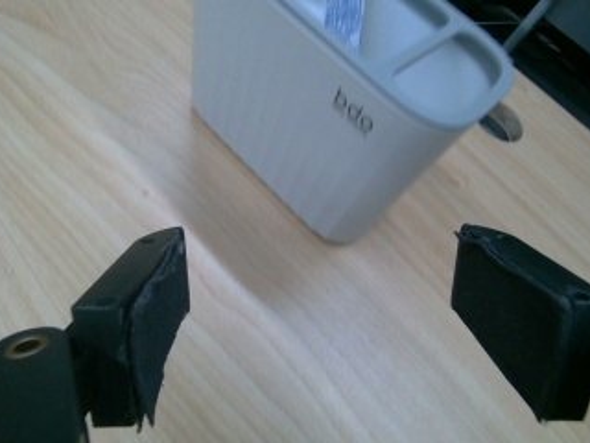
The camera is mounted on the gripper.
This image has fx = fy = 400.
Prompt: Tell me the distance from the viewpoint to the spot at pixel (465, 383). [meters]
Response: 0.224 meters

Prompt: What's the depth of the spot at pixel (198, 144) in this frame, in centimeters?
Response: 25.0 centimeters

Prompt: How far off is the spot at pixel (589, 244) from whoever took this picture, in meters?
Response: 0.306 meters

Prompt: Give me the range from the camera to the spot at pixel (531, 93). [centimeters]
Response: 38.6 centimeters

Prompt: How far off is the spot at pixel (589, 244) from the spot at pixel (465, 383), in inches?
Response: 6.7 inches

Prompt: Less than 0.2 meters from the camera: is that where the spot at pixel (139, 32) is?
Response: No

